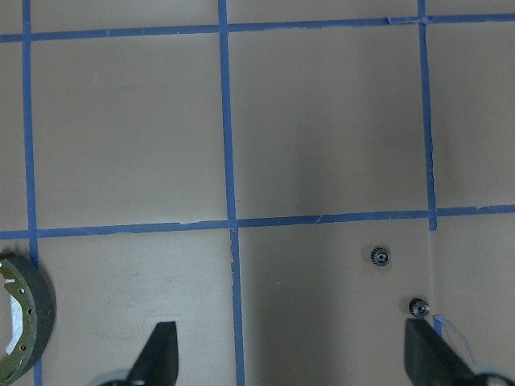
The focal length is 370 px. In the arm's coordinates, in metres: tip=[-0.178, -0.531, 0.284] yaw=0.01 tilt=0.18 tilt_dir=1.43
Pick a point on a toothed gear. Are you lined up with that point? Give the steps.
Toothed gear: pixel (419, 307)
Spot straight below the gripper: (266, 258)
Error right in the image ≈ 0.181 m
Error up in the image ≈ -0.063 m
Image right, in the arm's axes = (cos(yaw), sin(yaw)) = (cos(0.01), sin(0.01)) = (1.000, 0.010)
Image up, in the arm's axes = (-sin(yaw), cos(yaw)) = (-0.010, 1.000)
Move = error right * image right + error up * image up = 0.181 * (1.000, 0.010) + (-0.063) * (-0.010, 1.000) = (0.182, -0.061) m
New position = tip + move = (-0.178, -0.531) + (0.182, -0.061) = (0.004, -0.592) m
Length of the move = sqrt(0.182^2 + (-0.061)^2) = 0.192 m
Lined up (within 0.02 m)? 0.192 >= 0.02, so no
